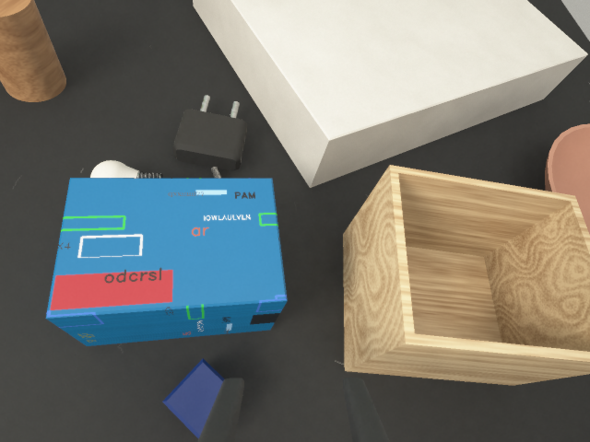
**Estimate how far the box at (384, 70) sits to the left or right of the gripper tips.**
Right: 0.057 m.

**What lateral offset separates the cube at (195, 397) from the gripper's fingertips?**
Left: 0.039 m.

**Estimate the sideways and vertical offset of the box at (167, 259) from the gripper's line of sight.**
Left: 0.049 m, up: 0.031 m.

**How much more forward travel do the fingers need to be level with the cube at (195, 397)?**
~0.029 m.

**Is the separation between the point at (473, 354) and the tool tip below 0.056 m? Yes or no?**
No.

